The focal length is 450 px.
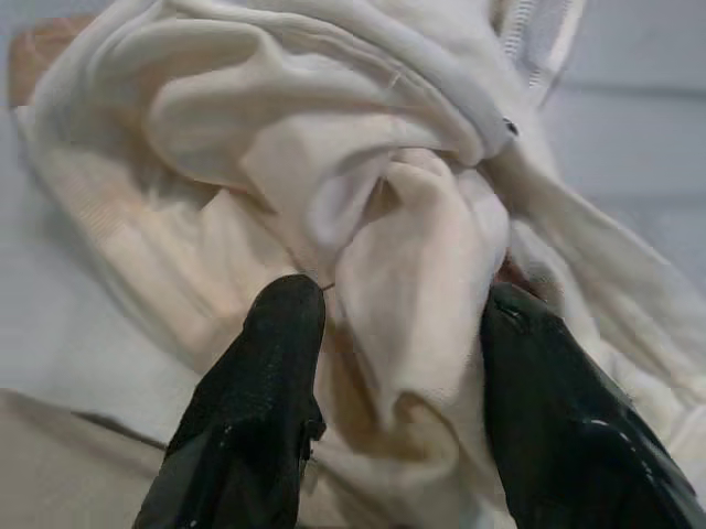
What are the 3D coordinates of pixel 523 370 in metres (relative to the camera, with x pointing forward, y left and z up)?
(0.069, -0.027, -0.016)

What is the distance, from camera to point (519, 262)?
11.4 cm

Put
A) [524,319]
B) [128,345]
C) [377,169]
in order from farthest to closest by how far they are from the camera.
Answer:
1. [128,345]
2. [377,169]
3. [524,319]

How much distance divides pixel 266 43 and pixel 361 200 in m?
0.038

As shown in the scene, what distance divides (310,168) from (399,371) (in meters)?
0.047

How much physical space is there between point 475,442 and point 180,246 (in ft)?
0.317

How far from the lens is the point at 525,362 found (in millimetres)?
69

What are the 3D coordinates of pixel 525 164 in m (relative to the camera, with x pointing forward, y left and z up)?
(0.113, -0.044, 0.027)

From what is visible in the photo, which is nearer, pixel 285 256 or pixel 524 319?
pixel 524 319

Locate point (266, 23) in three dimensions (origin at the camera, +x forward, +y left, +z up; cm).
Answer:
(8.9, 1.8, 5.0)

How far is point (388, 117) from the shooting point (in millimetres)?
95

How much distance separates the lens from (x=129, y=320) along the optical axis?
145 mm

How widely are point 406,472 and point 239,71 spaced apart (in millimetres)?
90

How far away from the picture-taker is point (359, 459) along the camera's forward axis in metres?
0.098

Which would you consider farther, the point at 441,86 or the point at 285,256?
the point at 285,256

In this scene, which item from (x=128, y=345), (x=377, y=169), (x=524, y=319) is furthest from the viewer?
(x=128, y=345)

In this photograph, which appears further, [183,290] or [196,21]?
[183,290]

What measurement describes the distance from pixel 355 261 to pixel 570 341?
0.050 meters

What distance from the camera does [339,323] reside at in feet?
0.349

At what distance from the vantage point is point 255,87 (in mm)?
91

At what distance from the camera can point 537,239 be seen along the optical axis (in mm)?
118

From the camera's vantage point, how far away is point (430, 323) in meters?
0.080
